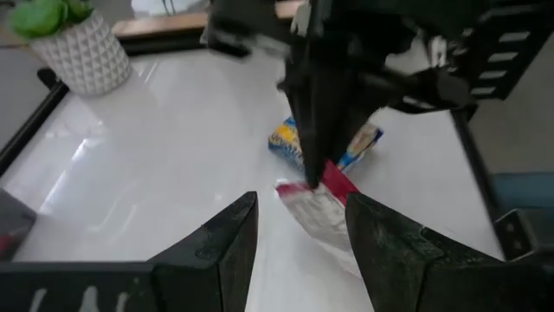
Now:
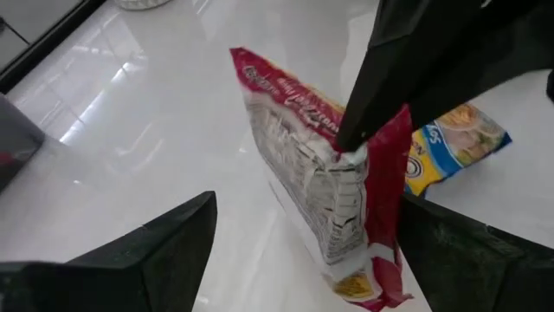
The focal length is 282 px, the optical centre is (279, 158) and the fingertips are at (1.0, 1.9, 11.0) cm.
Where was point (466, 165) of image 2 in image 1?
[356, 155]
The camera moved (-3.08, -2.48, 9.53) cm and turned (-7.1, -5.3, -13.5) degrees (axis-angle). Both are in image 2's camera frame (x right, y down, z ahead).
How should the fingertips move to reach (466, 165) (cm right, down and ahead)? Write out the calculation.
In image 1: (356, 155)
Lens distortion: small
With the camera's turn undone = (356, 155) rotated by (7.1, 5.3, 13.5) degrees = (388, 141)
Shift in x = 388 - 466 = -78 px
Pixels from centre = 388 - 279 = 109 px
Depth = (focal length * move right - pixels from centre * move ahead) / shift = (282 * (-3.08) - 109 * 9.53) / (-78) = (-868.56 - 1038.77) / (-78) = -1907.33 / (-78) = 24.5 cm
Right of the camera ~ 16.5 cm
Down from the camera ~ 0.6 cm
From the fingertips = (right, down, depth) - fingertips = (16.5, 0.6, 24.5) - (1.0, 1.9, 11.0) = (15.5, -1.3, 13.5) cm
Is that point where the fingertips would close? no
